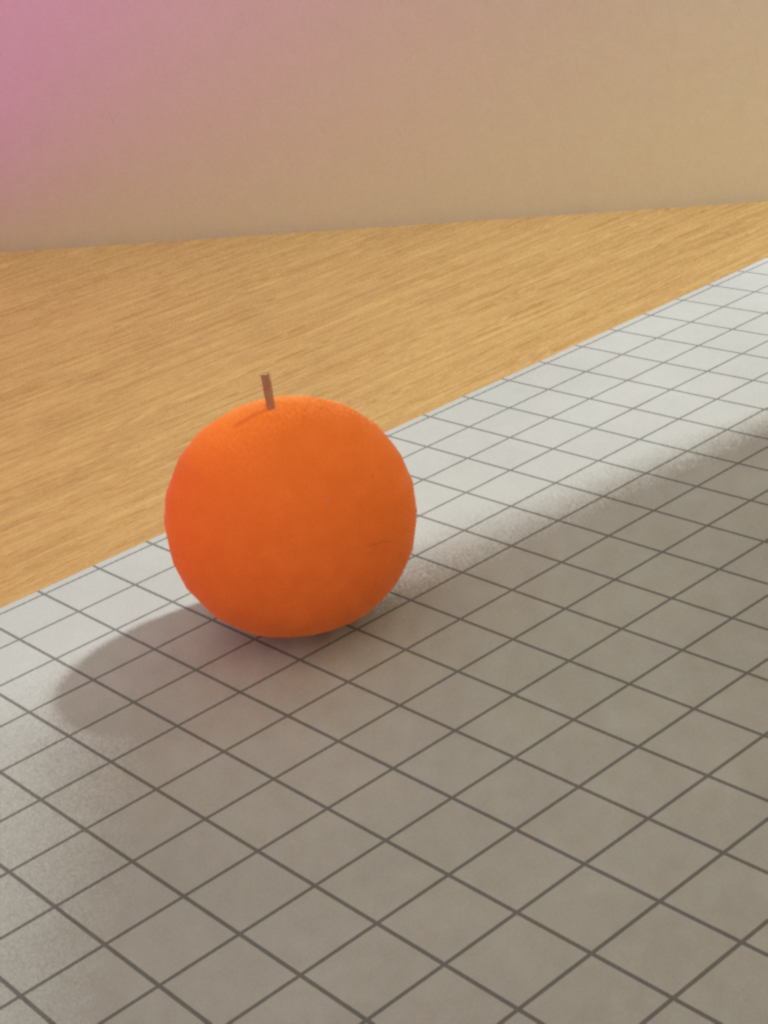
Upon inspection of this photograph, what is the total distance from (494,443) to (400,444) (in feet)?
0.115

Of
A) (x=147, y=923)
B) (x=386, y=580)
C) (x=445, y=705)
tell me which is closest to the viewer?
(x=147, y=923)

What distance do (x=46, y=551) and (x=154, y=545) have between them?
1761mm

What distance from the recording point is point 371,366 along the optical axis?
277.5 cm

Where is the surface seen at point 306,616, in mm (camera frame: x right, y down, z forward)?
(-21, 28, 449)

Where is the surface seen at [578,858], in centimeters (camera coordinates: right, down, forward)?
(4.2, 7.5, 36.2)

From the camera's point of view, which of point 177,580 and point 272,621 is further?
point 177,580

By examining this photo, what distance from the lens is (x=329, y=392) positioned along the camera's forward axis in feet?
8.818

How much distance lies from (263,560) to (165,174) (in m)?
3.386

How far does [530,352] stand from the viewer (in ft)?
8.936

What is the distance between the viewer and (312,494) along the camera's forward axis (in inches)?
17.21

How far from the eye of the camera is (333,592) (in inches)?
17.52

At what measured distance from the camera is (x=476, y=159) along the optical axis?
348.8 centimetres

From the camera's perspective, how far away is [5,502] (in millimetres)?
2453

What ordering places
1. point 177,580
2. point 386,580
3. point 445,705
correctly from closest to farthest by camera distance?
point 445,705 → point 386,580 → point 177,580

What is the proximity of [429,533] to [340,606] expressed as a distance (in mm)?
82

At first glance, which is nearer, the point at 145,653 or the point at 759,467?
the point at 145,653

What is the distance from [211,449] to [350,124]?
3.187 meters

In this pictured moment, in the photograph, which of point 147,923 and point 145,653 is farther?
point 145,653

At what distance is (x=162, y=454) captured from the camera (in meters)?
2.541

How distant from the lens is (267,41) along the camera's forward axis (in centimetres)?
350.8

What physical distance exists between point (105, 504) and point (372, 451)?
1.979 meters

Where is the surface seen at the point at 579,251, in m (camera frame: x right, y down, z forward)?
(0.376, -0.501, 3.220)
